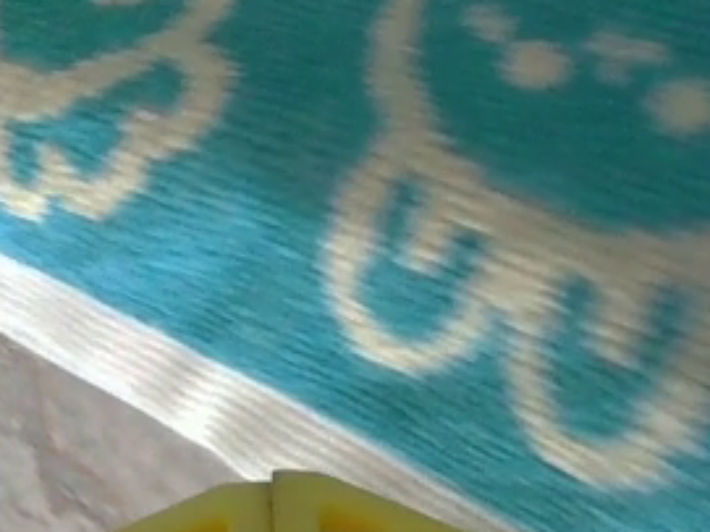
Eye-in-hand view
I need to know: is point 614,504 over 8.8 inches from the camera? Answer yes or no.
No.
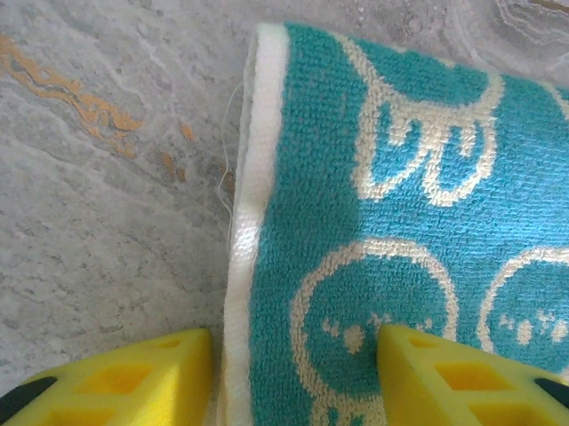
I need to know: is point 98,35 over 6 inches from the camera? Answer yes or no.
No.
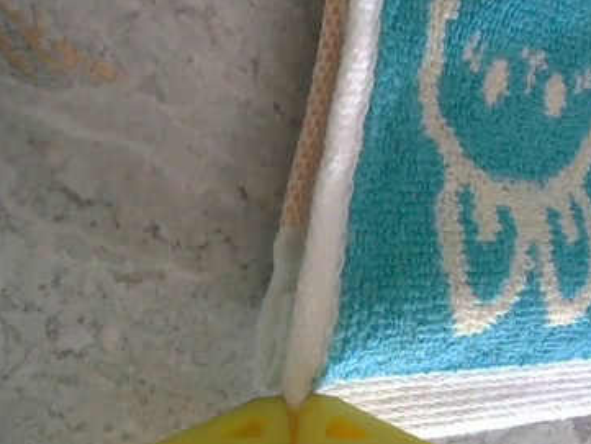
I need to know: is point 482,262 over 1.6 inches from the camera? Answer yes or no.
Yes.
